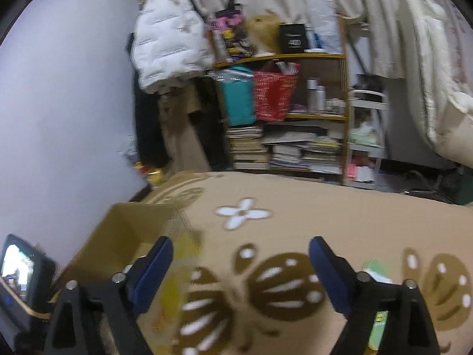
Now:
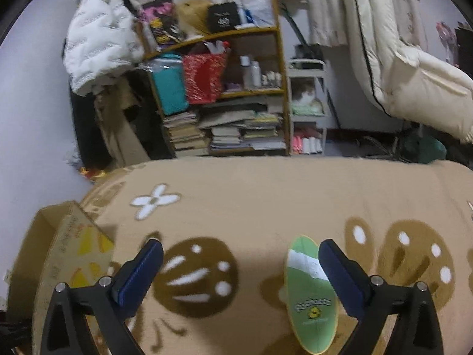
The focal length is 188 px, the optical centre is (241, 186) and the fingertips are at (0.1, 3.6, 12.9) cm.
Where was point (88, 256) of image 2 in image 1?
[182, 260]
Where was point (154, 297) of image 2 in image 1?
[249, 303]
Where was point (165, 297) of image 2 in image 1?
[260, 303]
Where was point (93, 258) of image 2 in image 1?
[185, 263]
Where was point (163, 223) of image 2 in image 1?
[256, 236]
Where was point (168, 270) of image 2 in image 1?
[264, 279]
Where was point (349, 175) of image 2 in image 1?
[408, 211]
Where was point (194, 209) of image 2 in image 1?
[286, 226]
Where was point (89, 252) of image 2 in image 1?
[183, 257]
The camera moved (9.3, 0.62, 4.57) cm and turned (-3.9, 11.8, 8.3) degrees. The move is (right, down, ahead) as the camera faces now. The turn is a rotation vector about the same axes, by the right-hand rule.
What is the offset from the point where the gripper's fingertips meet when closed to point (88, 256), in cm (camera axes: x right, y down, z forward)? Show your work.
Match in image 1: (182, 260)
Lens distortion: too large to triangulate
Estimated depth ~ 17.8 cm
Right of the camera ~ -20.8 cm
Down from the camera ~ 9.4 cm
Offset = (right, down, depth) - fingertips = (-20.8, 9.4, 17.8) - (0.1, 3.6, 12.9) = (-20.9, 5.8, 4.9) cm
Would closing now pinch that exact spot? no
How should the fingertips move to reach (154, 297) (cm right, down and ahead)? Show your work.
Match in image 1: (249, 303)
Lens distortion: too large to triangulate
Estimated depth ~ 18.5 cm
Right of the camera ~ -10.7 cm
Down from the camera ~ 13.7 cm
Offset = (right, down, depth) - fingertips = (-10.7, 13.7, 18.5) - (0.1, 3.6, 12.9) = (-10.8, 10.1, 5.6) cm
Would closing now pinch that exact spot? no
